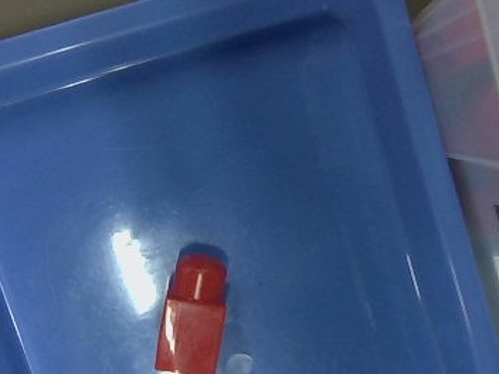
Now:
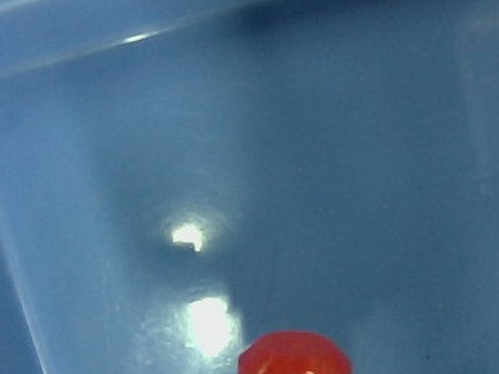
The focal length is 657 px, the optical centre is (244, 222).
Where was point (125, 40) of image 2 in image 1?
[59, 88]
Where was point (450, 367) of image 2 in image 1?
[276, 291]
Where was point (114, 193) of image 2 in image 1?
[52, 187]
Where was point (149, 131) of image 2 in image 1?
[74, 146]
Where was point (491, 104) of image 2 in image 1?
[291, 123]
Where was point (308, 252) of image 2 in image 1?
[181, 221]
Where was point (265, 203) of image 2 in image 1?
[152, 190]
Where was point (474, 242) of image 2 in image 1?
[286, 211]
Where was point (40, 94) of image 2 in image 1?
[1, 124]
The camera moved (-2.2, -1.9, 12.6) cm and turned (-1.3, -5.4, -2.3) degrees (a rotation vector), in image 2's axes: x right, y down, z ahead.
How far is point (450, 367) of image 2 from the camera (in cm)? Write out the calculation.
Match in image 1: (276, 291)
Lens distortion: small
Without the rotation = (276, 291) rotated by (1.3, 5.4, 2.3) degrees = (336, 279)
Disparity in x = 336 - 450 = -114 px
Pixels from centre = 336 - 244 = 92 px
Depth = (focal length · move right - pixels from centre · move ahead) / disparity = (657 · (-2.2) - 92 · 12.6) / (-114) = (-1445.4 - 1159.2) / (-114) = -2604.6 / (-114) = 22.8 cm
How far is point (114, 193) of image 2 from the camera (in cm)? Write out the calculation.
Match in image 1: (52, 187)
Lens distortion: small
Without the rotation = (52, 187) rotated by (1.3, 5.4, 2.3) degrees = (119, 167)
Disparity in y = 167 - 193 = -26 px
Pixels from centre = 167 - 222 = -55 px
Depth = (focal length · move down - pixels from centre · move ahead) / disparity = (657 · (-1.9) - (-55) · 12.6) / (-26) = (-1248.3 - (-693)) / (-26) = -555.3 / (-26) = 21.4 cm
